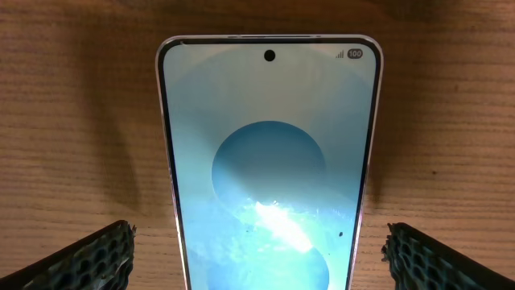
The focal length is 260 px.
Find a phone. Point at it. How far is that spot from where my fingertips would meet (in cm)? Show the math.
Where the fingertips would meet: at (257, 238), depth ≈ 9.5 cm
Phone: at (269, 96), depth ≈ 8.4 cm
Forward = object depth - fingertip depth = 8.4 - 9.5 = -1.1 cm
Right of the fingertips ≈ 0.4 cm
Down from the fingertips ≈ -4.9 cm
Total distance = sqrt(forward^2 + right^2 + down^2) = sqrt((-1.1)^2 + 0.4^2 + (-4.9)^2) = 5.0 cm
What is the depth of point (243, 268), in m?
0.105
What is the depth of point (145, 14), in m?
0.081
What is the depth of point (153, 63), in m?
0.085
